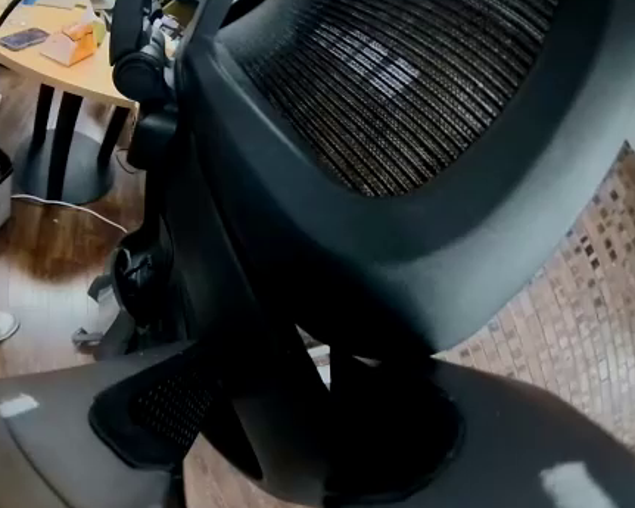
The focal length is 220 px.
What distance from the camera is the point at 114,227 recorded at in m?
0.79

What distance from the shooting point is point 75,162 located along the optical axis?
0.67 meters

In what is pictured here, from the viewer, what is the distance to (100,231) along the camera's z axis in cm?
72.6

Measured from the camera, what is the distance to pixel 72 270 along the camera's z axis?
571 mm
